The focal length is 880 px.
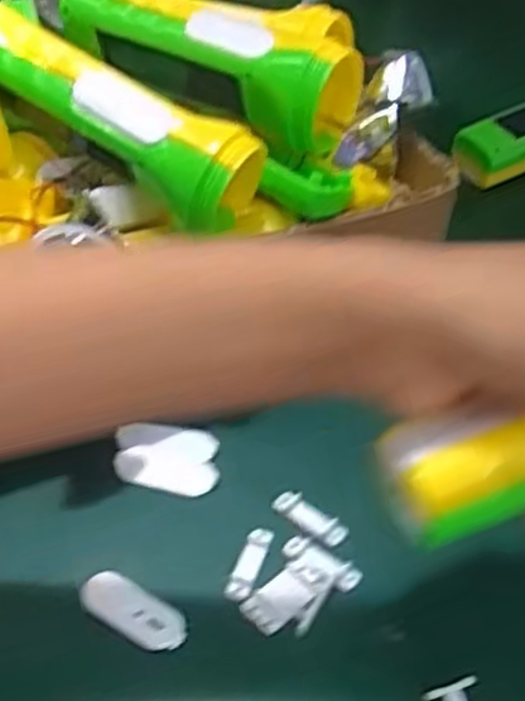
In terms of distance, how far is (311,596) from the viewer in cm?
38.6

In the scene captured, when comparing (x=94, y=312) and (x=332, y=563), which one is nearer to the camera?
(x=94, y=312)

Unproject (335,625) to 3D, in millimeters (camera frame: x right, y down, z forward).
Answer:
(32, 122, 377)

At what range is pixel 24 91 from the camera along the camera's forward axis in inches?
16.55

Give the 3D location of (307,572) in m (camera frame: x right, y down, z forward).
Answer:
(0.021, 0.102, 0.394)

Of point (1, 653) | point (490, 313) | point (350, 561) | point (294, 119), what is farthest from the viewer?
point (294, 119)

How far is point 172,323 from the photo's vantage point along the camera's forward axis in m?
0.269

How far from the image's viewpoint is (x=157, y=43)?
0.478m

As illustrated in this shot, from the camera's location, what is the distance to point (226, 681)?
35.9 cm

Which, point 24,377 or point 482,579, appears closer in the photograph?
point 24,377

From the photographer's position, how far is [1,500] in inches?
16.40

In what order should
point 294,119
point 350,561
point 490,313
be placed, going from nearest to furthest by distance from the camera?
point 490,313 < point 350,561 < point 294,119

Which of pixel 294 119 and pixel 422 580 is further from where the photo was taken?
pixel 294 119

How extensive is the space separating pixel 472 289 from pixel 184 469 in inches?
8.26

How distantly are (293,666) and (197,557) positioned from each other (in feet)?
0.221

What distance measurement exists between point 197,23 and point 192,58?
17mm

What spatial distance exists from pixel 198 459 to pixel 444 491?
182mm

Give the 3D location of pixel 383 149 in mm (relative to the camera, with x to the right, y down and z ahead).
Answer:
(65, -107, 491)

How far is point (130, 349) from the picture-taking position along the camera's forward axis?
270mm

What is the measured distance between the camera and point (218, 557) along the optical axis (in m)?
0.397

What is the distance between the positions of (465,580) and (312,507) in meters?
0.079

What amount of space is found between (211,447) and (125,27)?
0.741ft

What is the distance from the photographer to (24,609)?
0.377 m
